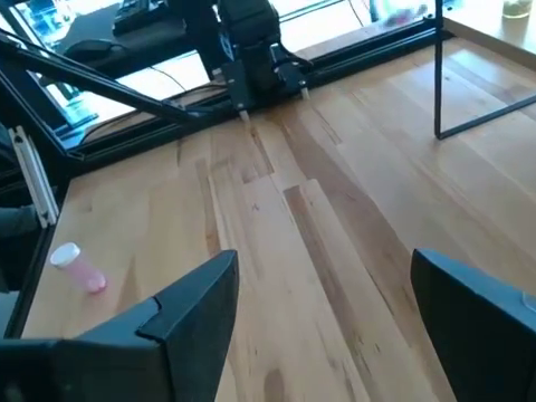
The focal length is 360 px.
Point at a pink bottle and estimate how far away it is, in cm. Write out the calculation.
Pixel: (69, 260)
Opposite edges: (57, 248), (100, 290)
Apparent span = √((100 − 57)² + (290 − 248)²) = 60 px
Real span ≈ 6.5 cm
Distance = focal length × real span ÷ apparent span = 360 × 6.5 ÷ 60 = 39.0 cm
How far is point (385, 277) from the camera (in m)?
0.330
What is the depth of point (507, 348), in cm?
6.6
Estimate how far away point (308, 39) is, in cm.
76.8
